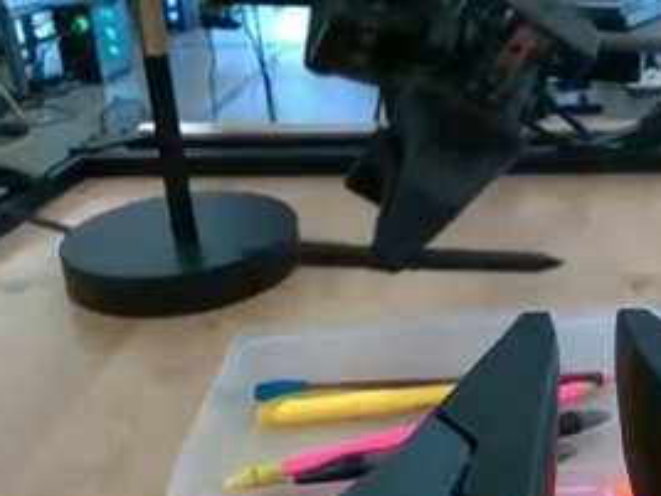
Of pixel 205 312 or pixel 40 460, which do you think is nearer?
pixel 40 460

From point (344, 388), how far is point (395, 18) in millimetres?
186

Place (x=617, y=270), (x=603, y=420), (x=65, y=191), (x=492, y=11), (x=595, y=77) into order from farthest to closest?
(x=595, y=77) → (x=65, y=191) → (x=617, y=270) → (x=603, y=420) → (x=492, y=11)

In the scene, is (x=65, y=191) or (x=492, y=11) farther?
(x=65, y=191)

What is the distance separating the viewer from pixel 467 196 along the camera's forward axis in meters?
0.349

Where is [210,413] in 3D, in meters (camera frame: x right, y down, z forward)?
(-0.054, 0.079, 0.411)

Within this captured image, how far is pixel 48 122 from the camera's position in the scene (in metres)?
4.046

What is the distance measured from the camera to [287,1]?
125.2cm

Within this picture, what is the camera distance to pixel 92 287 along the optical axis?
1.760 feet

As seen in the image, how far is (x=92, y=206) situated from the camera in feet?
2.345

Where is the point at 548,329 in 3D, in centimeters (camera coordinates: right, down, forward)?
(2.7, 1.0, 9.6)

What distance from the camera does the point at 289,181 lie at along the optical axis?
2.437ft

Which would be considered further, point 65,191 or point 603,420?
point 65,191

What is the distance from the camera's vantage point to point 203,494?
0.366 m

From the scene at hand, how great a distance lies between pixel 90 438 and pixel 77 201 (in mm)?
351

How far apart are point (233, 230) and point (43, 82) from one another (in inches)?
175.37

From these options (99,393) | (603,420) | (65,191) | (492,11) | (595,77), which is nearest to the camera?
(492,11)

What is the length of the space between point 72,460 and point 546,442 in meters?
0.369

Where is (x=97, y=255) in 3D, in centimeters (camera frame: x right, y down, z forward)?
(-14.5, 0.3, 56.0)

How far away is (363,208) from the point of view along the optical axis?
0.663m

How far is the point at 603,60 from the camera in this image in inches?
38.56

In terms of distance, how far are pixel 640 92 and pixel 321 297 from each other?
2.149ft

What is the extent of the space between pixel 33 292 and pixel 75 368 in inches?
4.59
